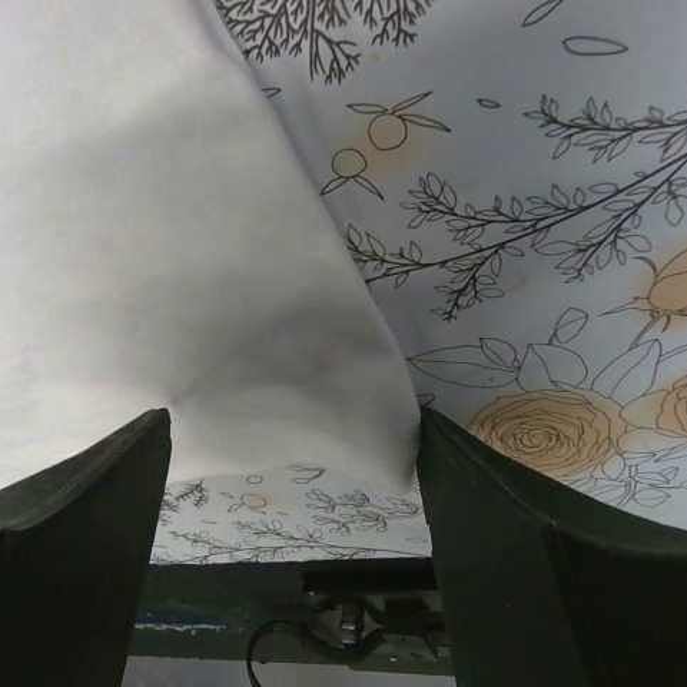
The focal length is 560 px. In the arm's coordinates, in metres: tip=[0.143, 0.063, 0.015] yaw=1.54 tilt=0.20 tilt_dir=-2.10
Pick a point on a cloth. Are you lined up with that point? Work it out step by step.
Cloth: pixel (88, 239)
Where the gripper would land: (294, 408)
Error right in the picture ≈ -0.046 m
Error up in the picture ≈ 0.050 m
Picture right, in the arm's axes = (cos(yaw), sin(yaw)) = (cos(1.54), sin(1.54)) = (0.031, 1.000)
Picture up, in the arm's axes = (-sin(yaw), cos(yaw)) = (-1.000, 0.031)
Move = error right × picture right + error up × picture up = -0.046 × (0.031, 1.000) + 0.050 × (-1.000, 0.031) = (-0.051, -0.044) m
Target = tip + move = (0.143, 0.063) + (-0.051, -0.044) = (0.092, 0.019) m
Distance to move = √((-0.051)² + (-0.044)²) = 0.067 m
Lined up (within 0.02 m)? 0.067 ≥ 0.02, so no
